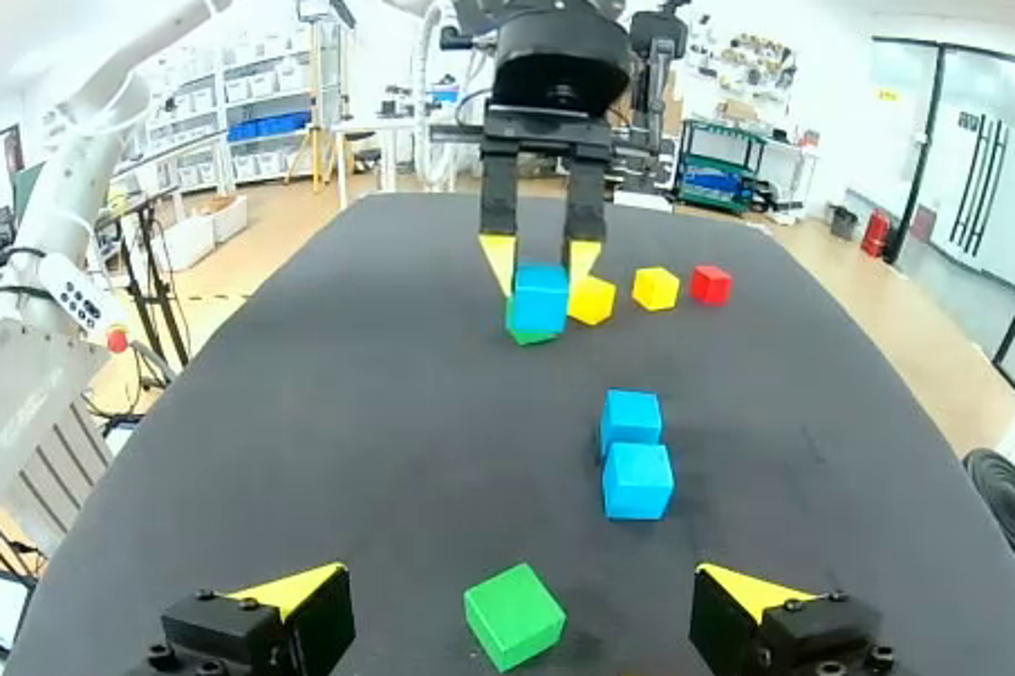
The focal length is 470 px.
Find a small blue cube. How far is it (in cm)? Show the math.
Pixel: (637, 468)
Edges: (638, 444), (638, 518)
Apparent span = 518 - 444 = 74 px
Real span ≈ 3.9 cm
Depth = focal length * real span / apparent span = 470 * 3.9 / 74 = 24.8 cm
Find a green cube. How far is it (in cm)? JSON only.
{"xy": [511, 612], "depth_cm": 17.0}
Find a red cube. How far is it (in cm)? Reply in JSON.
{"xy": [711, 287], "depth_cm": 44.7}
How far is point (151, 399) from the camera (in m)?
1.323
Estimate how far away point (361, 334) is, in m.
0.366
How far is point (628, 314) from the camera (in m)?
0.424
